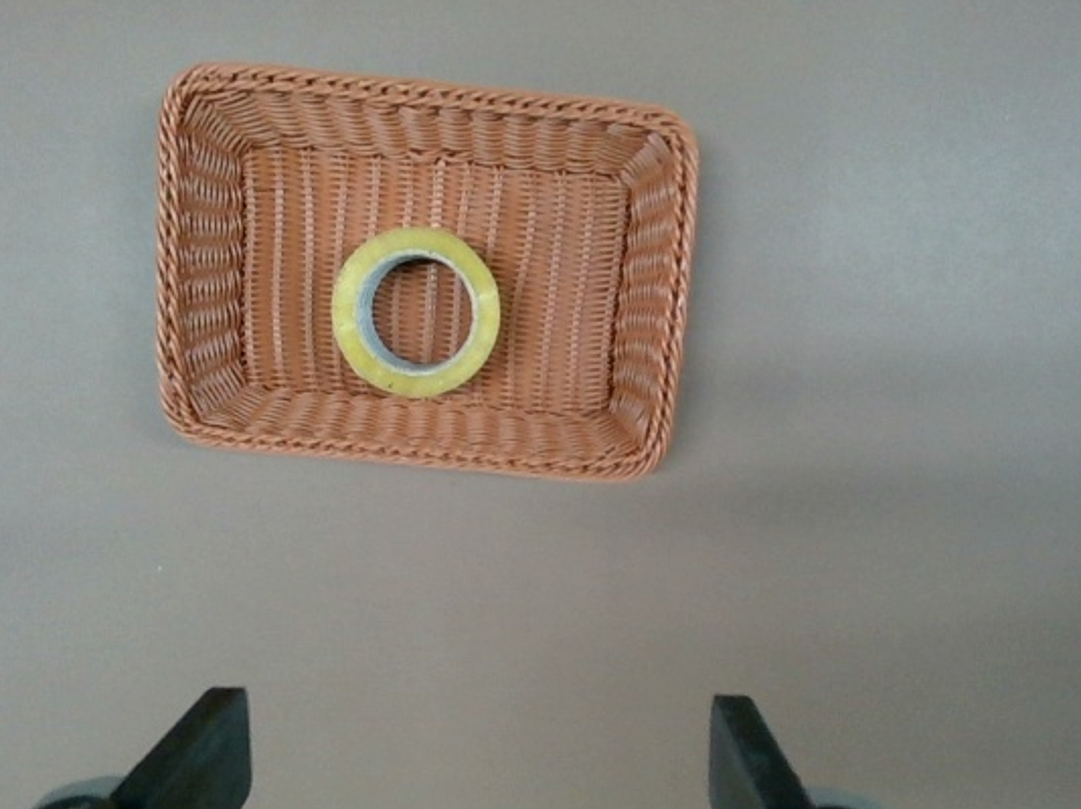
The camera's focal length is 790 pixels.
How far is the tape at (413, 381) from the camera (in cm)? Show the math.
Actual span ≈ 11.2 cm
Edge pixels: (416, 229), (416, 397)
Span in the image = 397 − 229 = 168 px
Depth = focal length × actual span / span in the image = 790 × 11.2 / 168 = 52.7 cm
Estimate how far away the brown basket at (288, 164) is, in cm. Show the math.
Actual span ≈ 34.4 cm
Edge pixels: (159, 248), (685, 297)
Span in the image = √((685 − 159)² + (297 − 248)²) = 528 px
Depth = focal length × actual span / span in the image = 790 × 34.4 / 528 = 51.5 cm
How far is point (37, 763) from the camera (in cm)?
62.6
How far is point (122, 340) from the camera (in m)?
0.57
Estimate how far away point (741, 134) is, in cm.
55.4
